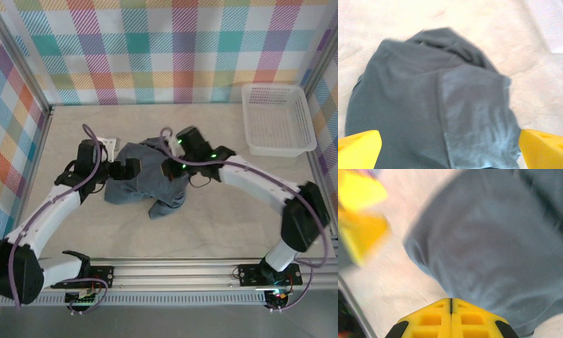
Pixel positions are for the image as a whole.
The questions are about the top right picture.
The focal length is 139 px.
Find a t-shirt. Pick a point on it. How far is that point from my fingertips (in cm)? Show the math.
Where the fingertips would meet: pixel (449, 137), depth ≈ 9.3 cm
T-shirt: pixel (426, 105), depth ≈ 19.4 cm
Ahead = object depth - fingertip depth = 19.4 - 9.3 = 10.1 cm
Right of the fingertips ≈ -3.2 cm
Down from the fingertips ≈ -0.6 cm
Distance = √(ahead² + right² + down²) = √(10.1² + (-3.2)² + (-0.6)²) = 10.6 cm
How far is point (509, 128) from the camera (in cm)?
24.7
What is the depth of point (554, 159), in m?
0.064
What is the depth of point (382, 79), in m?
0.211
